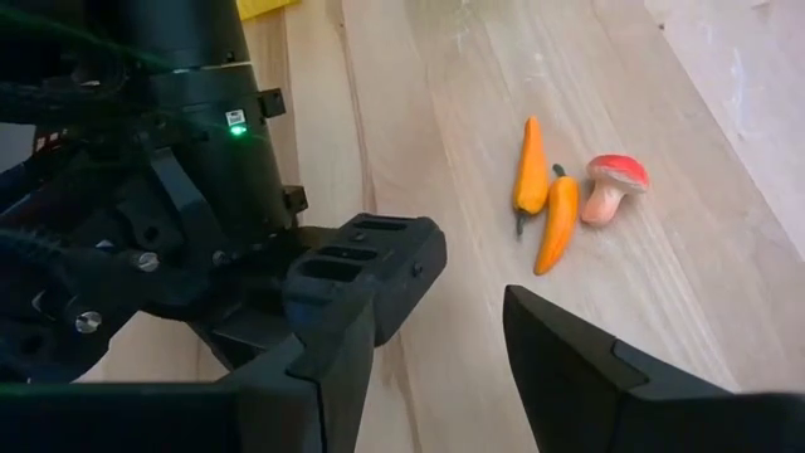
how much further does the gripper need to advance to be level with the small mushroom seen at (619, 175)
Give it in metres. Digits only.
0.091

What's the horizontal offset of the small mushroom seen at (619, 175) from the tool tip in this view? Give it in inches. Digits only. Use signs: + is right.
+3.5

